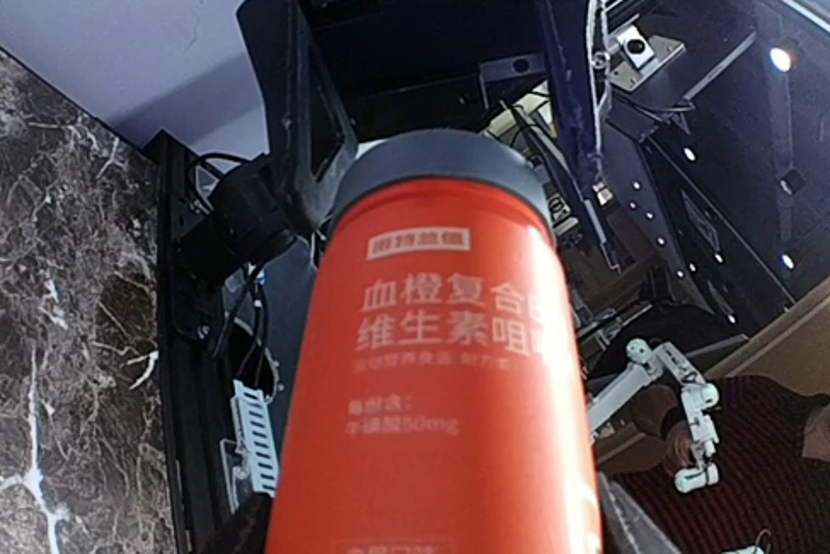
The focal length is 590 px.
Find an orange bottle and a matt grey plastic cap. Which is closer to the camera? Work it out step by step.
Orange bottle: pixel (437, 476), depth ≈ 6.8 cm
Matt grey plastic cap: pixel (421, 154), depth ≈ 12.0 cm
Depths: 6.8 < 12.0
Closer: orange bottle
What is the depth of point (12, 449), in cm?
27.9
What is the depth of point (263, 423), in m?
0.516
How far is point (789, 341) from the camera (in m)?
2.102
